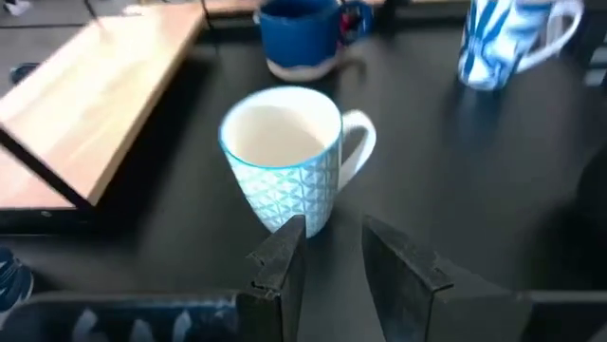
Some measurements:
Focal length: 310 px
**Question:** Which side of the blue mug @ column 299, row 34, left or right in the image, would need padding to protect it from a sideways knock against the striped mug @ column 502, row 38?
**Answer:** Right.

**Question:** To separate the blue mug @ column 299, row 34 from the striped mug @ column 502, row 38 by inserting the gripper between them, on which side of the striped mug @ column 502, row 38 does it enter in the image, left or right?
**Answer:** Left.

